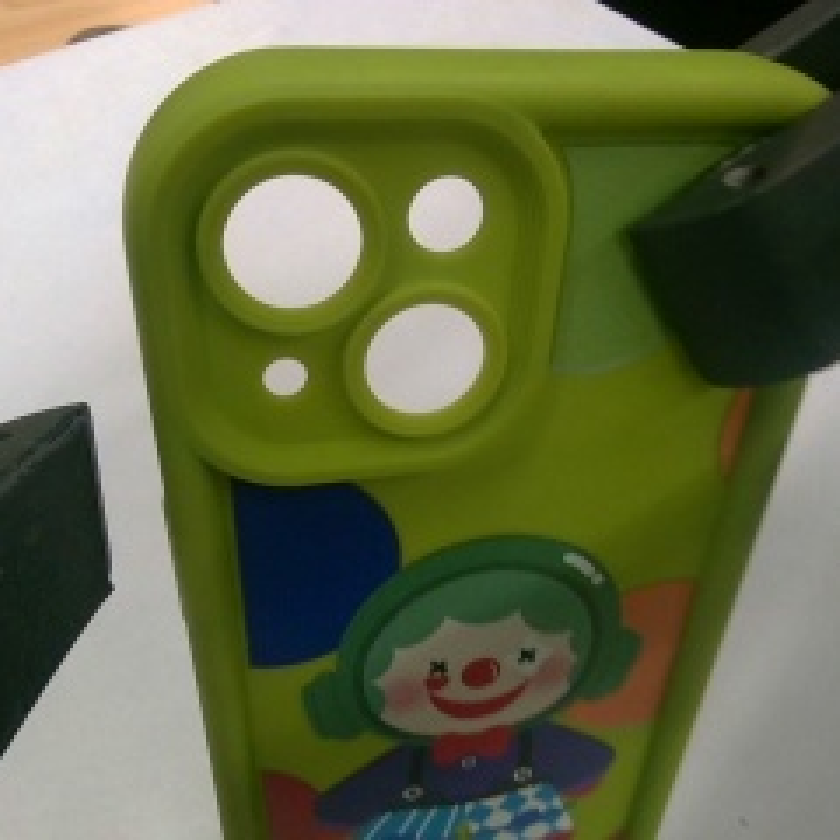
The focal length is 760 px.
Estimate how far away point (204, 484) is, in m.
0.083
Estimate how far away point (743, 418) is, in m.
0.093
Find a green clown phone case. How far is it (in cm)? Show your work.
Location: (467, 477)
Edge pixels: (159, 444), (782, 444)
Size in pixels = 782 − 159 = 623 px
True size ≈ 7.6 cm
Depth = focal length × true size ÷ size in pixels = 760 × 7.6 ÷ 623 = 9.3 cm
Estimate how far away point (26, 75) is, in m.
0.328
